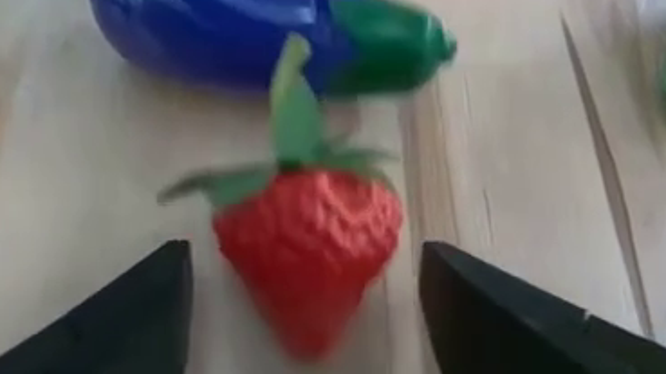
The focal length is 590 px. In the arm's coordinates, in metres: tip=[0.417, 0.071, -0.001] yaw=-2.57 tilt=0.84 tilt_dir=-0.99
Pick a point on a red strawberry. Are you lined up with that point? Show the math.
Red strawberry: at (307, 244)
Going straight down, the gripper lands at: (322, 265)
Gap right in the image ≈ -0.004 m
Gap up in the image ≈ -0.001 m
Image right, in the arm's axes = (cos(yaw), sin(yaw)) = (cos(-2.57), sin(-2.57)) = (-0.841, -0.541)
Image up, in the arm's axes = (-sin(yaw), cos(yaw)) = (0.541, -0.841)
Move = gap right × image right + gap up × image up = -0.004 × (-0.841, -0.541) + (-0.001) × (0.541, -0.841) = (0.003, 0.003) m
Goal = tip + move = (0.417, 0.071) + (0.003, 0.003) = (0.420, 0.074) m
Distance to move = √(0.003² + 0.003²) = 0.004 m
Lined up (within 0.02 m)? 0.004 < 0.02, so yes
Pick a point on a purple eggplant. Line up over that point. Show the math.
Purple eggplant: at (215, 9)
Going straight down, the gripper lands at: (322, 265)
Gap right in the image ≈ -0.020 m
Gap up in the image ≈ 0.044 m
Image right, in the arm's axes = (cos(yaw), sin(yaw)) = (cos(-2.57), sin(-2.57)) = (-0.841, -0.541)
Image up, in the arm's axes = (-sin(yaw), cos(yaw)) = (0.541, -0.841)
Move = gap right × image right + gap up × image up = -0.020 × (-0.841, -0.541) + 0.044 × (0.541, -0.841) = (0.041, -0.026) m
Goal = tip + move = (0.417, 0.071) + (0.041, -0.026) = (0.458, 0.045) m
Distance to move = √(0.041² + (-0.026)²) = 0.049 m
Lined up before moving (within 0.02 m)? 0.049 ≥ 0.02, so no
